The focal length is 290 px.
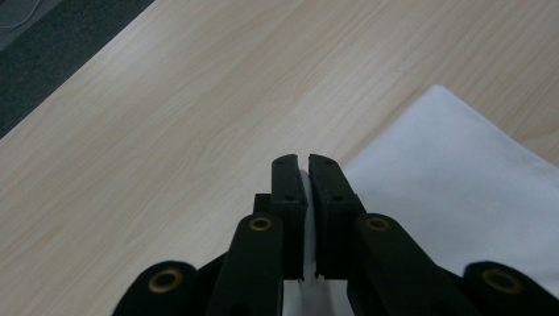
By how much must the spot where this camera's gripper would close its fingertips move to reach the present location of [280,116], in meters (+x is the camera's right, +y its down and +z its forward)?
(-0.009, -0.045, 0.141)

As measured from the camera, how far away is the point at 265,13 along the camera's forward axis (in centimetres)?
27.9

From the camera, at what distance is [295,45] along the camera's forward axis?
0.268m

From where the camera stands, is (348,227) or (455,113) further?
(455,113)

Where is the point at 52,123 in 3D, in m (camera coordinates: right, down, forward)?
(-0.222, -0.034, 0.276)

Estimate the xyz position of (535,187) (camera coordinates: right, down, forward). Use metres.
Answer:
(0.196, 0.022, 0.217)

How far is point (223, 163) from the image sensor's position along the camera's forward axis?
25.1cm

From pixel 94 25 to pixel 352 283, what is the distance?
1433 millimetres

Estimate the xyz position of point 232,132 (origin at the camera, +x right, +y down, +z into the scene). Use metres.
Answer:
(-0.042, -0.023, 0.256)

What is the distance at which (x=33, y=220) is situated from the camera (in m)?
0.256

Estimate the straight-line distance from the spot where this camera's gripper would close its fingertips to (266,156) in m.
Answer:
0.137

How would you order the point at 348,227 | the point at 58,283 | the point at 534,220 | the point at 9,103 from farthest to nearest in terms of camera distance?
the point at 9,103 → the point at 58,283 → the point at 534,220 → the point at 348,227

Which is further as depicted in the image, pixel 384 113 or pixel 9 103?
pixel 9 103

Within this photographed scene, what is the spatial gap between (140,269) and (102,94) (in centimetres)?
17.1

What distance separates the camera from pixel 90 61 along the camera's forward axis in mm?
288

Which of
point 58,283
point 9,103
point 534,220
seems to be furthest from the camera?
point 9,103

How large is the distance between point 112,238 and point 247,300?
0.803 feet

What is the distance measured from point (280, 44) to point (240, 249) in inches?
9.62

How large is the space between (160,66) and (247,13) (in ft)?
0.328

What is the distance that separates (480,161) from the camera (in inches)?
8.94

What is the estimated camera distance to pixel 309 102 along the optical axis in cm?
25.5

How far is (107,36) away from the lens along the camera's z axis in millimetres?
1127

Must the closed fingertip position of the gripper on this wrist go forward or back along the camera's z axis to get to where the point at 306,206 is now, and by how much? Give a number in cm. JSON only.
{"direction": "back", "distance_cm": 3.3}

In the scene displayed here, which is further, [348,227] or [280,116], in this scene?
[280,116]

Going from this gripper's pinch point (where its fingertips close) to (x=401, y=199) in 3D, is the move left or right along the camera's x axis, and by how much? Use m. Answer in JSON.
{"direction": "right", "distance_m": 0.087}

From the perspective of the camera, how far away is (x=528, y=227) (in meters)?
0.214

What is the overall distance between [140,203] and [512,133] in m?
0.318
